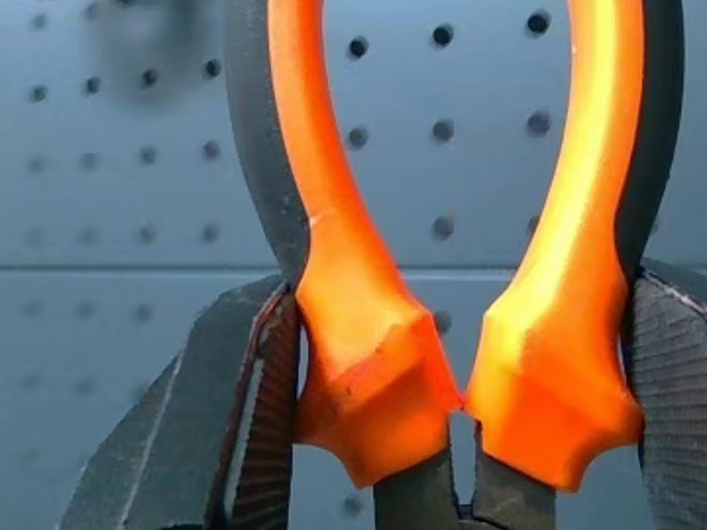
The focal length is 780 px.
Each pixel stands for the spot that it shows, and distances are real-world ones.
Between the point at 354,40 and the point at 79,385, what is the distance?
0.15 meters

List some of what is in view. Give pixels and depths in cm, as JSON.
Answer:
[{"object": "orange-and-black handles", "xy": [584, 167], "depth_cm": 8.6}]

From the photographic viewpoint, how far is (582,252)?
0.09m

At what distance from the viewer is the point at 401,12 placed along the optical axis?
216mm

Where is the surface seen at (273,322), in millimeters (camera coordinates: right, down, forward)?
(-8, 6, 83)

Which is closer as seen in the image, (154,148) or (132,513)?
(132,513)

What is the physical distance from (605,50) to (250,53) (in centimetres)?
4.1

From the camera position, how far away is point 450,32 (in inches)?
8.32

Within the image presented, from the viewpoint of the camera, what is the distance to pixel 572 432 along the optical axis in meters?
0.08

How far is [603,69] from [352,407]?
47 mm

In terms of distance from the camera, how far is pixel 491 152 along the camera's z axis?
0.20 metres

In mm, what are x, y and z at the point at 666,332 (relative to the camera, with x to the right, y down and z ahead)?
(33, 7, 81)

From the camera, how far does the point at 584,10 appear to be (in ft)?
0.29

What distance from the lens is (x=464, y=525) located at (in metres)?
0.09

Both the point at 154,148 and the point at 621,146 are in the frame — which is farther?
the point at 154,148

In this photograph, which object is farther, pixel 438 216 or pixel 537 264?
pixel 438 216

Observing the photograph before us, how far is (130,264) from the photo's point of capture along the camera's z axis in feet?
0.87

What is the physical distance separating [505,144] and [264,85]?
125mm
